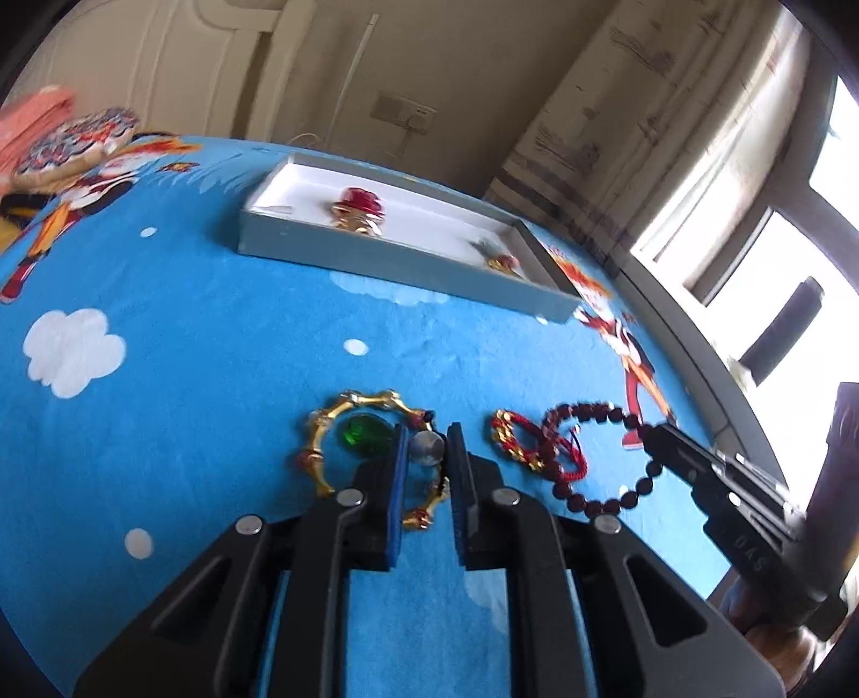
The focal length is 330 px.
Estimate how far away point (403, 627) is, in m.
0.095
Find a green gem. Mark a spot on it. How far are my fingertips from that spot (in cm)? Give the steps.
Where the fingertips would meet: at (427, 439), depth ~ 13.1 cm
Green gem: at (365, 435), depth ~ 14.5 cm
Forward = object depth - fingertip depth = 14.5 - 13.1 = 1.4 cm
Right of the fingertips ~ -2.8 cm
Down from the fingertips ~ 0.2 cm
Straight-line distance = sqrt(forward**2 + right**2 + down**2) = sqrt(1.4**2 + (-2.8)**2 + 0.2**2) = 3.1 cm
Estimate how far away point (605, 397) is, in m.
0.255
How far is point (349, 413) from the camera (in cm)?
15.3
